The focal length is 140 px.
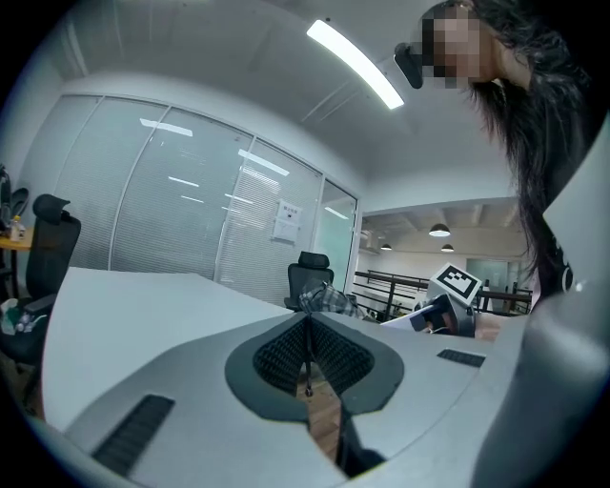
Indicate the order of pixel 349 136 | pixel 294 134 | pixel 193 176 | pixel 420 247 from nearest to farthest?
1. pixel 193 176
2. pixel 294 134
3. pixel 349 136
4. pixel 420 247

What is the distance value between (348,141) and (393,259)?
390.3 centimetres

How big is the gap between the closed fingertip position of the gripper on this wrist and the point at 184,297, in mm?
824

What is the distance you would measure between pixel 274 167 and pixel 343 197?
130.5cm

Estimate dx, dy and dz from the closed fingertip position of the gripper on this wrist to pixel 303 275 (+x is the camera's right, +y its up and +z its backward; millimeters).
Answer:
(-30, -275, -1318)

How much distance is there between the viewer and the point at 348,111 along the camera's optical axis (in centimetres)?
191.9

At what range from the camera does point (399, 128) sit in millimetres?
1910

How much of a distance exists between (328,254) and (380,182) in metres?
1.775

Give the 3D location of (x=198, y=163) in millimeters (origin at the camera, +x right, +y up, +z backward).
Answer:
(-1040, 780, -1101)

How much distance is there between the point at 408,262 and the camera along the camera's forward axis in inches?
161.14

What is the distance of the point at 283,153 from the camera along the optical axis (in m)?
1.645

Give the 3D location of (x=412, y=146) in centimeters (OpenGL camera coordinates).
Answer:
(197.0, 180.4, -199.7)

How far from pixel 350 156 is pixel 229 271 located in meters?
2.738

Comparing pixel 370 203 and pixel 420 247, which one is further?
pixel 420 247

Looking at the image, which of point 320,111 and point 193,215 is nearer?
point 193,215

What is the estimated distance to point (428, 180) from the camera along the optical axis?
1763 mm

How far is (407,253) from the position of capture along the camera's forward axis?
418.4 cm

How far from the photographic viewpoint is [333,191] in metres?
2.220

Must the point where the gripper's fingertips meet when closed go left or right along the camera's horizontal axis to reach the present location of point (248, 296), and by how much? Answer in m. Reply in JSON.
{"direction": "left", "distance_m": 0.405}

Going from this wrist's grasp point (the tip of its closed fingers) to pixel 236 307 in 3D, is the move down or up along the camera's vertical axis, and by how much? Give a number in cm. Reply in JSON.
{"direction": "down", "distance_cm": 29.0}

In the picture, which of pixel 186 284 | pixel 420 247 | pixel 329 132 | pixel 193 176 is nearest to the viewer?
pixel 186 284

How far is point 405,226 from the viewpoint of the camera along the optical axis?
401.7cm

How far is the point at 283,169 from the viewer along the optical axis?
5.427 feet

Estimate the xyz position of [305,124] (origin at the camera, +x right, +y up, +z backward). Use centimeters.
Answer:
(-0.5, 181.6, -182.1)

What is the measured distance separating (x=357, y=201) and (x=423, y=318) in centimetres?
274.9

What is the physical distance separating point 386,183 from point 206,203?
2830mm

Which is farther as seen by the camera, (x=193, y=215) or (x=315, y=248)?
(x=315, y=248)
